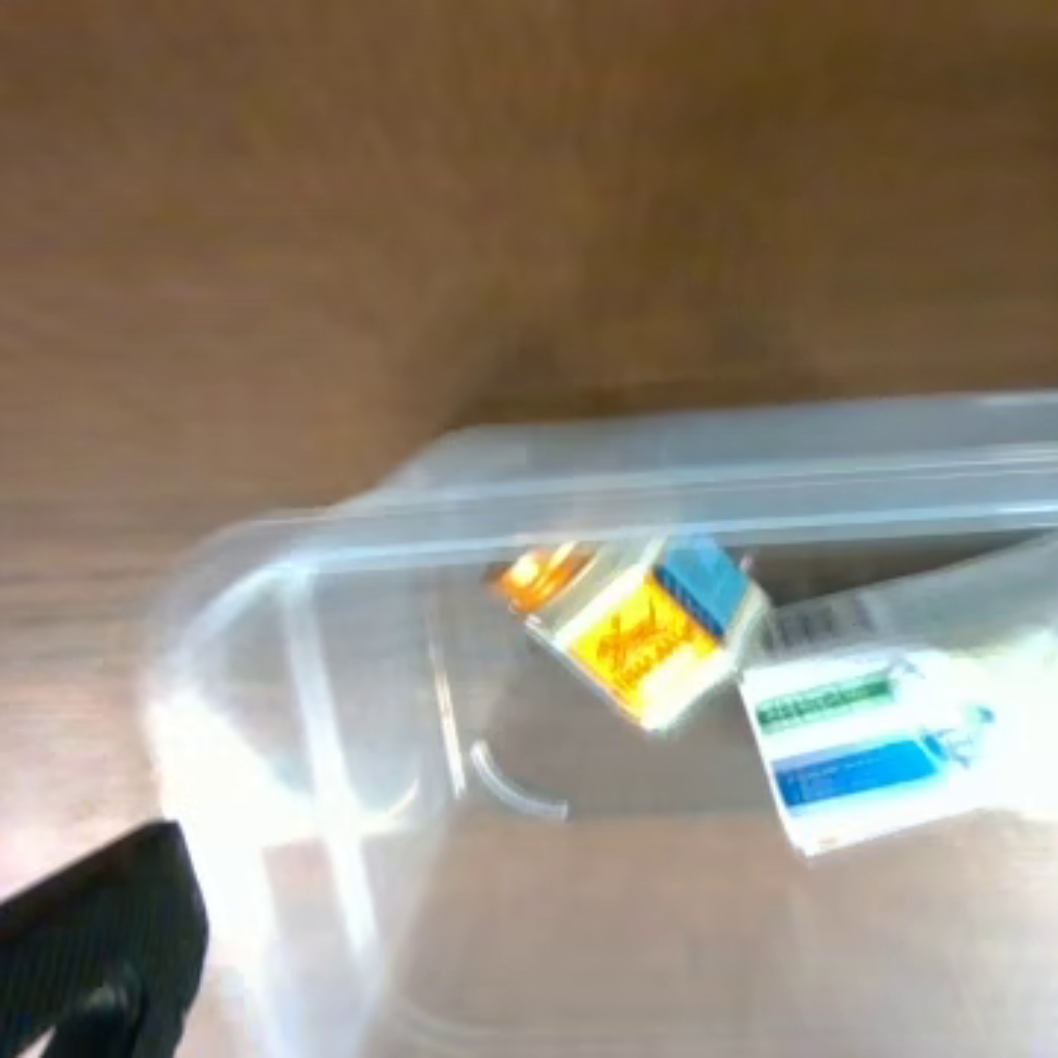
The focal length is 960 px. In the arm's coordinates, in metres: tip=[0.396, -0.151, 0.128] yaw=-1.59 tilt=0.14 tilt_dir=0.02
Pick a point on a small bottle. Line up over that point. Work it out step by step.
Small bottle: at (645, 606)
Going straight down, the gripper lands at: (669, 556)
Error right in the picture ≈ -0.005 m
Error up in the picture ≈ -0.008 m
Picture right, in the arm's axes = (cos(yaw), sin(yaw)) = (cos(-1.59), sin(-1.59)) = (-0.019, -1.000)
Picture up, in the arm's axes = (-sin(yaw), cos(yaw)) = (1.000, -0.019)
Move = error right × picture right + error up × picture up = -0.005 × (-0.019, -1.000) + (-0.008) × (1.000, -0.019) = (-0.008, 0.005) m
Goal = tip + move = (0.396, -0.151) + (-0.008, 0.005) = (0.388, -0.146) m
Length of the move = √((-0.008)² + 0.005²) = 0.009 m
Lined up before moving (within 0.02 m)? 0.009 < 0.02, so yes
